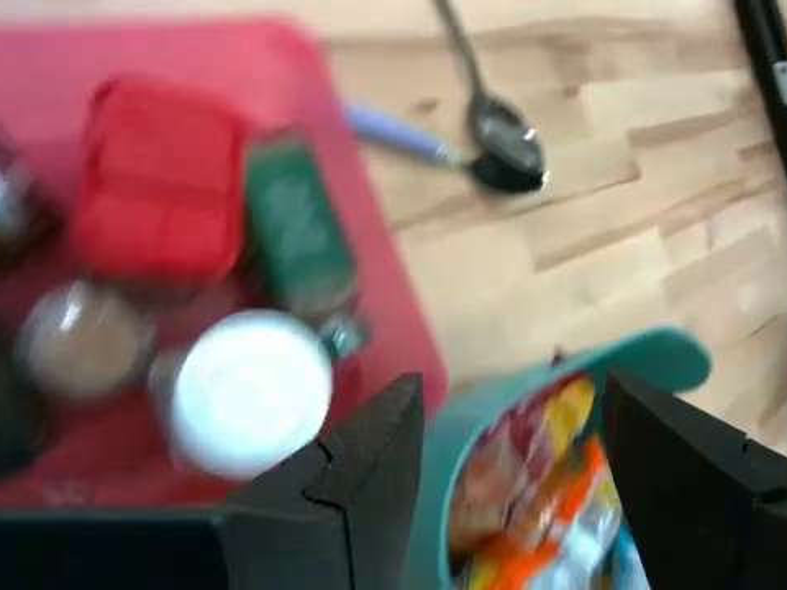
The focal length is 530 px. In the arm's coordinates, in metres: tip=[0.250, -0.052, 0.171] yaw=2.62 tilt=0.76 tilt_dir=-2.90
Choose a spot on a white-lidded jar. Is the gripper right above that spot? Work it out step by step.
White-lidded jar: at (241, 387)
Spot straight below the gripper: (272, 384)
Gap right in the image ≈ -0.037 m
Gap up in the image ≈ 0.001 m
Image right, in the arm's axes = (cos(yaw), sin(yaw)) = (cos(2.62), sin(2.62)) = (-0.867, 0.498)
Image up, in the arm's axes = (-sin(yaw), cos(yaw)) = (-0.498, -0.867)
Move = gap right × image right + gap up × image up = -0.037 × (-0.867, 0.498) + 0.001 × (-0.498, -0.867) = (0.032, -0.019) m
Target = tip + move = (0.250, -0.052) + (0.032, -0.019) = (0.282, -0.071) m
Distance to move = √(0.032² + (-0.019)²) = 0.037 m
Lined up (within 0.02 m)? 0.037 ≥ 0.02, so no
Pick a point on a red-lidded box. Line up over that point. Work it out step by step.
Red-lidded box: at (158, 213)
Spot straight below the gripper: (272, 384)
Gap right in the image ≈ -0.061 m
Gap up in the image ≈ 0.056 m
Image right, in the arm's axes = (cos(yaw), sin(yaw)) = (cos(2.62), sin(2.62)) = (-0.867, 0.498)
Image up, in the arm's axes = (-sin(yaw), cos(yaw)) = (-0.498, -0.867)
Move = gap right × image right + gap up × image up = -0.061 × (-0.867, 0.498) + 0.056 × (-0.498, -0.867) = (0.025, -0.079) m
Target = tip + move = (0.250, -0.052) + (0.025, -0.079) = (0.275, -0.131) m
Distance to move = √(0.025² + (-0.079)²) = 0.083 m
Lined up already (within 0.02 m)? 0.083 ≥ 0.02, so no
